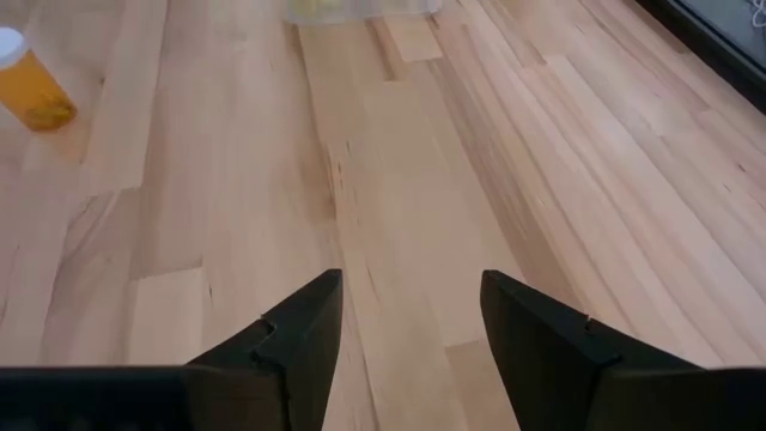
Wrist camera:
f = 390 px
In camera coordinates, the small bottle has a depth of 30.4 centimeters.
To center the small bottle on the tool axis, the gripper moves 28.7 centimeters to the left and 3.9 centimeters up.
